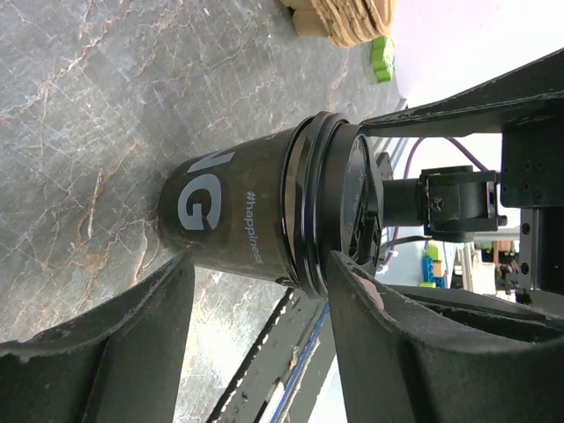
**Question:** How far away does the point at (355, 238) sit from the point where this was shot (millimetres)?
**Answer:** ~178 millimetres.

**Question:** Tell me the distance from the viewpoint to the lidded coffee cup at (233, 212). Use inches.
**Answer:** ~6.8 inches.

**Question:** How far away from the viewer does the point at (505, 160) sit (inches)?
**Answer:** ~7.9 inches.

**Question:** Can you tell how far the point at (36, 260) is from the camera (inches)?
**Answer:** ~6.2 inches.

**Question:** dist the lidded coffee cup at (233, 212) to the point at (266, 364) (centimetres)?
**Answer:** ~18.2 centimetres.

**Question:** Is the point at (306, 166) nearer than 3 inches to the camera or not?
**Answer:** No.

